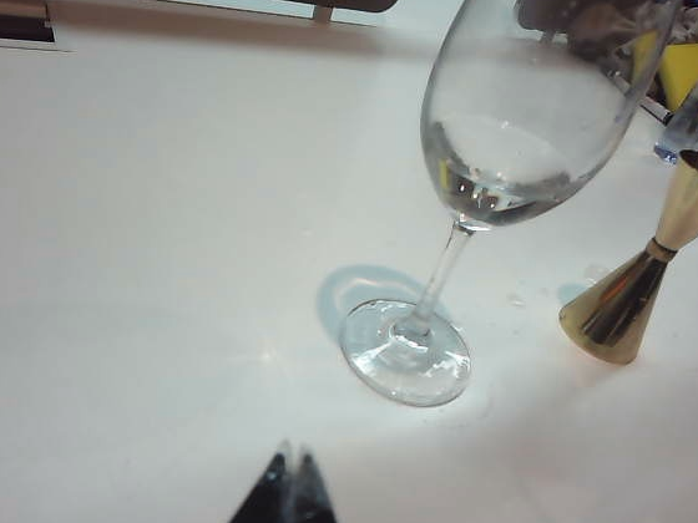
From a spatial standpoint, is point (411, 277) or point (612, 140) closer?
point (612, 140)

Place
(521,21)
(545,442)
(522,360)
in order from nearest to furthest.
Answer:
(521,21), (545,442), (522,360)

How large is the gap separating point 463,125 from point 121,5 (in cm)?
51.0

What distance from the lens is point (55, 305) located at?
0.899 ft

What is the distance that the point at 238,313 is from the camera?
30.1 centimetres

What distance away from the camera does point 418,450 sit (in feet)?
0.873

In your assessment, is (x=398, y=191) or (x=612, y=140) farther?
(x=398, y=191)

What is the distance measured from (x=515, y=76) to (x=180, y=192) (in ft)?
0.794

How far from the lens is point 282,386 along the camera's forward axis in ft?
0.895

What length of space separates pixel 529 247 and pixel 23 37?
0.447 meters

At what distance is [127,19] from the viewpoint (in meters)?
0.560

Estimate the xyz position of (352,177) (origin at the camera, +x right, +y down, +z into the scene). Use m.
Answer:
(0.002, -0.066, 0.440)

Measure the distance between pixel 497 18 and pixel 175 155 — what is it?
271 mm

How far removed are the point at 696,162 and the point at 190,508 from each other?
0.983 feet

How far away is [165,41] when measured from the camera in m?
0.543

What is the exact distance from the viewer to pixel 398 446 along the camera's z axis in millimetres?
264

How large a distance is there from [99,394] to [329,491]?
10.7 centimetres

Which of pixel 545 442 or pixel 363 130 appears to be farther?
pixel 363 130

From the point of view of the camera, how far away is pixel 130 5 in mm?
587

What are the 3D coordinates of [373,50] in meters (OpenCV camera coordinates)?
(0.029, -0.257, 0.682)

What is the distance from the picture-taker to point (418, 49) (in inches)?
28.89

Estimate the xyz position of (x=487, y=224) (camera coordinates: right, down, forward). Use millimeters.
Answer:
(58, -15, 236)

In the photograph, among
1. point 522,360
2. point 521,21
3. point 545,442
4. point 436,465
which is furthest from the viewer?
point 522,360
